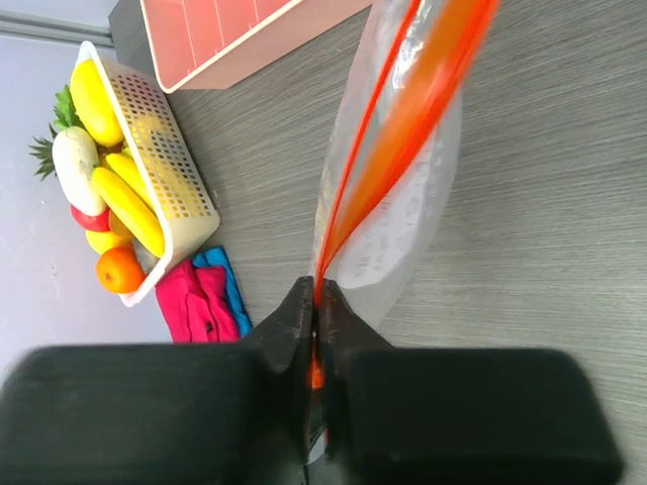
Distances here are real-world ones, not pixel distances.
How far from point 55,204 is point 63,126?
218 millimetres

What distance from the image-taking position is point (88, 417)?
0.03m

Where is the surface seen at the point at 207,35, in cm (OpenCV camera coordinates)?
(-14.1, -24.8, 47.2)

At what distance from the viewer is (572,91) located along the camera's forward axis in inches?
10.34

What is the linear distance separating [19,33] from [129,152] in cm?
37.5

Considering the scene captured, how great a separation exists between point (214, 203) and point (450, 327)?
0.39 m

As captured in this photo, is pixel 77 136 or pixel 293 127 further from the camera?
pixel 77 136

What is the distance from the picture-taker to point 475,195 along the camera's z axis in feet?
1.06

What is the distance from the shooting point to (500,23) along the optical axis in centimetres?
28.4

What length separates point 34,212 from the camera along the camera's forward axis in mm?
686

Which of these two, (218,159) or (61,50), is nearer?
(218,159)

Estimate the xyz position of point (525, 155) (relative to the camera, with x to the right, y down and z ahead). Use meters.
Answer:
(0.148, -0.064, 0.291)

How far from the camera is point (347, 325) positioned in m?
0.10

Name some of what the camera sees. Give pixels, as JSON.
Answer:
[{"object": "bag", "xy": [404, 232]}, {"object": "zipper", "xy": [404, 132]}]

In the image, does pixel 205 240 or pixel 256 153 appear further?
pixel 205 240

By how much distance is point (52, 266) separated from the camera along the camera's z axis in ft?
2.30

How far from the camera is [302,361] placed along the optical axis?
0.08 metres

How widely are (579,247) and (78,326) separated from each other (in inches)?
31.26
